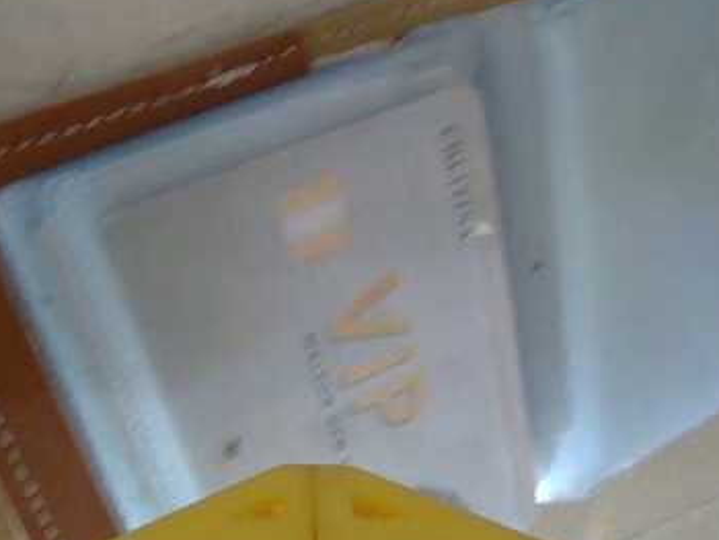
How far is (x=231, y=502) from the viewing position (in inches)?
3.19

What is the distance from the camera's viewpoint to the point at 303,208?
10.6 centimetres

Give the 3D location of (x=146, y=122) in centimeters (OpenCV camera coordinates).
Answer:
(-2.7, -1.9, 9.9)

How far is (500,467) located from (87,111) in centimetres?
9.1

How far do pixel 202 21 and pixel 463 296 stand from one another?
0.055 metres

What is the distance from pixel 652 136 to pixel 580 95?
0.018m

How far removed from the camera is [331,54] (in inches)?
4.21

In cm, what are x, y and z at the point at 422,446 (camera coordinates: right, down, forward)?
(1.0, 2.8, 13.2)

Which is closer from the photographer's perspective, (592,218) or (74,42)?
(74,42)

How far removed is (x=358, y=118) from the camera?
10.5 centimetres

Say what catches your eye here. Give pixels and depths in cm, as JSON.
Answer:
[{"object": "pale VIP card", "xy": [321, 304], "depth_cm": 11.3}]

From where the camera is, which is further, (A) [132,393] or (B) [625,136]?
(B) [625,136]

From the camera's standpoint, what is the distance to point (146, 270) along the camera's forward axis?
99 millimetres

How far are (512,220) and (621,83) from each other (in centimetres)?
2.6

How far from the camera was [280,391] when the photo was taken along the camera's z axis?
115 millimetres

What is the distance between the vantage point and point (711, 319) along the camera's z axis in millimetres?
156

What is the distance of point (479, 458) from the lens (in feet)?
0.456

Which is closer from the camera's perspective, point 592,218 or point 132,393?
point 132,393
